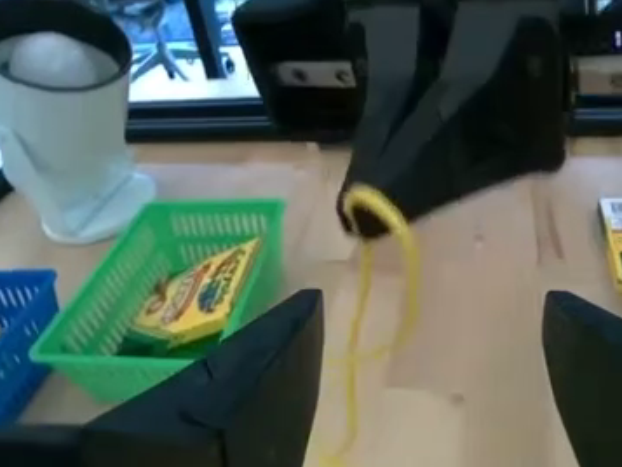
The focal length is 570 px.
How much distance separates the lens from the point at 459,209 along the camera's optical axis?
0.465 m

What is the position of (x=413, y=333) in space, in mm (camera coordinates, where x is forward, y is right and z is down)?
(367, 68, 65)

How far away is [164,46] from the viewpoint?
290.3cm

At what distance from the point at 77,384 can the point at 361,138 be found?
0.271m

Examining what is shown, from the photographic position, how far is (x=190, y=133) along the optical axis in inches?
25.59

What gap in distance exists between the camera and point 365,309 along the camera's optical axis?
385 mm

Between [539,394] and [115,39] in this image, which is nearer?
[539,394]

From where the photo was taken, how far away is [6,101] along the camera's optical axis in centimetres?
42.9

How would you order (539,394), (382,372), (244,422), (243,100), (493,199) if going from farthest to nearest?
(243,100) > (493,199) > (382,372) > (539,394) > (244,422)

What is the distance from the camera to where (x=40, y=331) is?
1.263ft

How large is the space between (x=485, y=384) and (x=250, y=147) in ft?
1.274

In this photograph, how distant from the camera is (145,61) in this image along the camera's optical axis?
2.986m

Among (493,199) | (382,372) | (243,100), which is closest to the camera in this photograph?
(382,372)

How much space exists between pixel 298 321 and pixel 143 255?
14.21 inches

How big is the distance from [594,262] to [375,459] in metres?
0.214

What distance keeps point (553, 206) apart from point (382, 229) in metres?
0.350

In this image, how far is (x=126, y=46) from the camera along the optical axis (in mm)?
465

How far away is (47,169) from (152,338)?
0.612ft

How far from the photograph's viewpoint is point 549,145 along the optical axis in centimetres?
17.1

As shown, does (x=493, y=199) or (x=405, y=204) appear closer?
(x=405, y=204)

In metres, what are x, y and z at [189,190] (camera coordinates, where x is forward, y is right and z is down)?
(0.567, -0.116, -0.042)

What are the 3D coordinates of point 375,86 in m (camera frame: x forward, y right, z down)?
(0.171, 0.020, -0.045)
